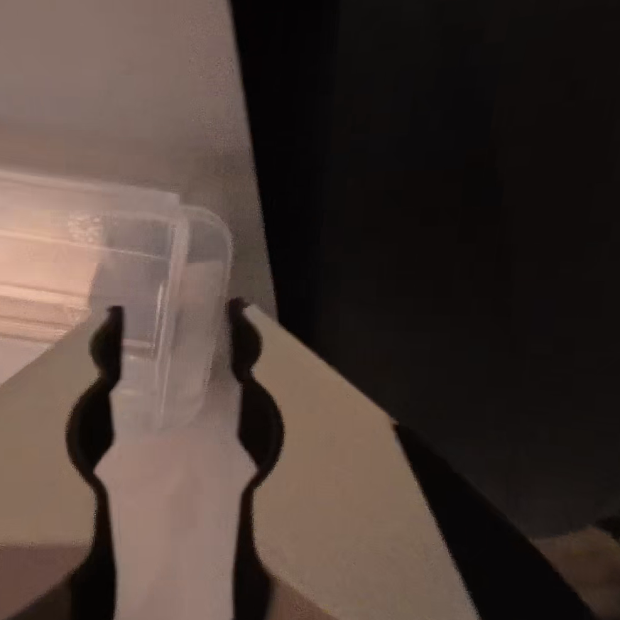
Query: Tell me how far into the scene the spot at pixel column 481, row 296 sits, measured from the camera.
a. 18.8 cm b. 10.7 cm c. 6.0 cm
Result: a
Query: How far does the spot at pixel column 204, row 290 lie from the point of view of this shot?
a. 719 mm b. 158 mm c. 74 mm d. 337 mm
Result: b
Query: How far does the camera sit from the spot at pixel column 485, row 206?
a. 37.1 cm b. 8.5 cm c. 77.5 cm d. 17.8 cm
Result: d
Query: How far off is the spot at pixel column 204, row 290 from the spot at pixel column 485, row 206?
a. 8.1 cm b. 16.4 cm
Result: a
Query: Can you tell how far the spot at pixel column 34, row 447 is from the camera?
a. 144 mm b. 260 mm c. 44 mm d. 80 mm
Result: d
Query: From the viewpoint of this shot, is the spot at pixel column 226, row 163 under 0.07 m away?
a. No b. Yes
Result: a
